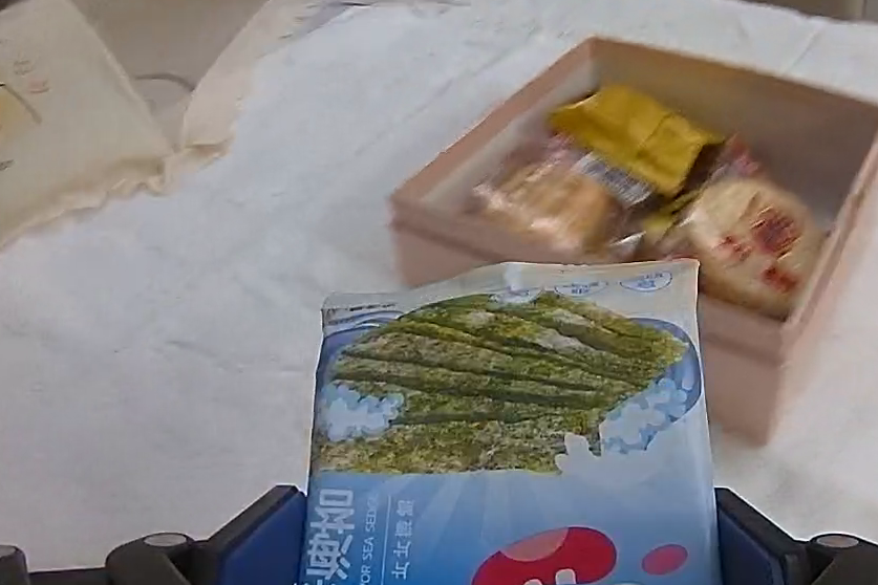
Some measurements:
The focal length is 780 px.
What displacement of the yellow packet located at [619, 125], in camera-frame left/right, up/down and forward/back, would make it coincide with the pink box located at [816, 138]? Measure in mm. Right by 117 millimeters / down by 3 millimeters / back by 0 millimeters
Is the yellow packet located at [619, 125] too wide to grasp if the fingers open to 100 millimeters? No
